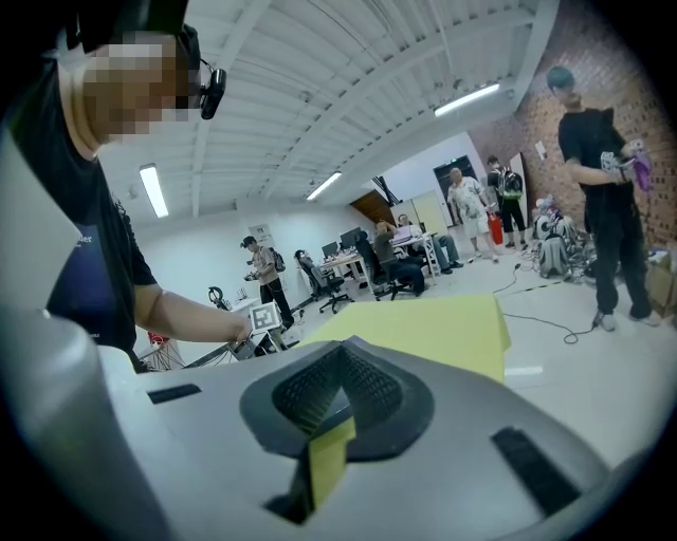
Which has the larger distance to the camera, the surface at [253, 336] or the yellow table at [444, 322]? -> The yellow table at [444, 322].
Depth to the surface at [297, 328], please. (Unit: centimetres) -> Estimated at 263.3 cm.
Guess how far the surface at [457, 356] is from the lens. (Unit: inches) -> The camera is 9.9 in from the surface at [457, 356].
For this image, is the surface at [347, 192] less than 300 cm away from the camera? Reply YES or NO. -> NO
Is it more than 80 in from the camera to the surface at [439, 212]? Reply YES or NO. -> YES
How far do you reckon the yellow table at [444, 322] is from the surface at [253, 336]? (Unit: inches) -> approx 18.9 in
